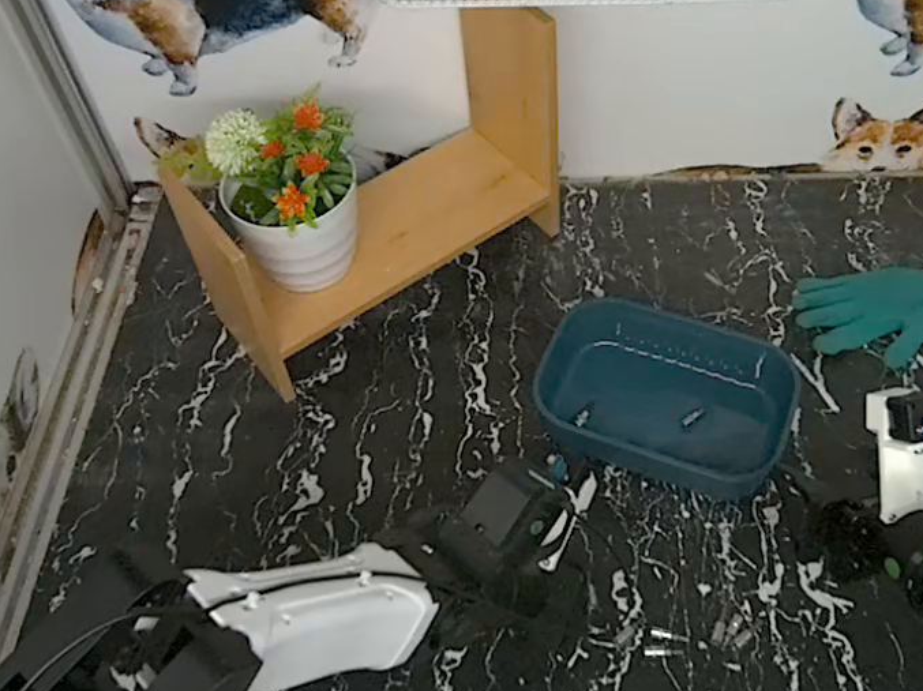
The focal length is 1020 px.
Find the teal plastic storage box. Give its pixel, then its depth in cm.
(672, 400), 105.3 cm
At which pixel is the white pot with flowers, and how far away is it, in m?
(288, 184), 0.941 m
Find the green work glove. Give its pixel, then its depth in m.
(847, 312), 1.098 m
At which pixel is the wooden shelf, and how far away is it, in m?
(423, 214), 1.138 m
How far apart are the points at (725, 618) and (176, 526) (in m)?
0.515
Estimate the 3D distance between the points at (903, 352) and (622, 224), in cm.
34.8
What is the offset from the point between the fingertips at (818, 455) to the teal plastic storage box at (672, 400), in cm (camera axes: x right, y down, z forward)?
-9.6, -1.8, 21.9
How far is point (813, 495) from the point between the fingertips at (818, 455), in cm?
9.9
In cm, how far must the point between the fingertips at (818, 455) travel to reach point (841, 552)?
10.8
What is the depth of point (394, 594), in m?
0.608
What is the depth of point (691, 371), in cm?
106.6
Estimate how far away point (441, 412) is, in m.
1.038
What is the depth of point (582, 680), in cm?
86.9
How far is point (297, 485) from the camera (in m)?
0.988
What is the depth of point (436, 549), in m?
0.722
